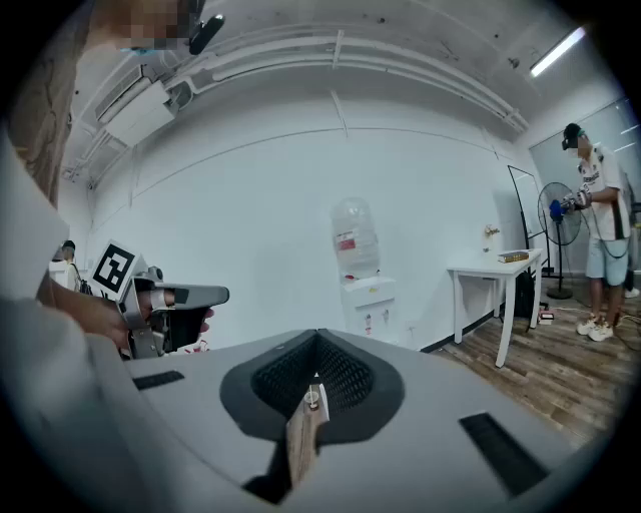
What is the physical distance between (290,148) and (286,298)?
4.066 feet

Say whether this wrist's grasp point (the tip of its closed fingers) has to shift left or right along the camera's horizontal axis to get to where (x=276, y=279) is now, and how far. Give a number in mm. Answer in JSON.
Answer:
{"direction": "left", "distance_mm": 312}

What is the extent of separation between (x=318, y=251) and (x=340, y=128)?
117.3 centimetres

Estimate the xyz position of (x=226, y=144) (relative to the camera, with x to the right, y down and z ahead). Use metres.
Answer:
(-0.897, -1.064, 1.127)

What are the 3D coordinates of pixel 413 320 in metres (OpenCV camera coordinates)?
(0.788, 0.550, 1.105)

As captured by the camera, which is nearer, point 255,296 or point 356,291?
point 356,291

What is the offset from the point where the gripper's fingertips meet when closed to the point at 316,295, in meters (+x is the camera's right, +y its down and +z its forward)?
(-0.016, 0.241, 0.986)

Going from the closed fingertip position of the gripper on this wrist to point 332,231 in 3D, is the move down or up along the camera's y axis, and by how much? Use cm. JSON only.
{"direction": "up", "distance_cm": 22.7}

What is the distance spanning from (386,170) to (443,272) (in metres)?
1.032

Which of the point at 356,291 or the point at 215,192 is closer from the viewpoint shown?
the point at 356,291

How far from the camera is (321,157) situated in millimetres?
1141

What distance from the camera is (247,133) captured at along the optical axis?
3.726 feet

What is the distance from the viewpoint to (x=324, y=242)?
1111 mm

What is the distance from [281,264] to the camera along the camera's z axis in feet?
3.587

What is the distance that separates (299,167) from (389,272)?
1101 mm

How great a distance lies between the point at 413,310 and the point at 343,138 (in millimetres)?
1614

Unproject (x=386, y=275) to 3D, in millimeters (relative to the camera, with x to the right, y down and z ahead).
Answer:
(513, 154, 1113)

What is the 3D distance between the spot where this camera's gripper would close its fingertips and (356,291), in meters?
0.749

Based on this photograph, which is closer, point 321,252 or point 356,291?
point 356,291

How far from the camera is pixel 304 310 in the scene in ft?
3.555

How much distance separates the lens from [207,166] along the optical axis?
1.113m

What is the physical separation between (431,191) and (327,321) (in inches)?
57.79

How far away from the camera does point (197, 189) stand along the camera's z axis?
3.613 ft

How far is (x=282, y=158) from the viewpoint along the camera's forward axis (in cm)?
113.2

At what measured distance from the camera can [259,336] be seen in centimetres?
105.9
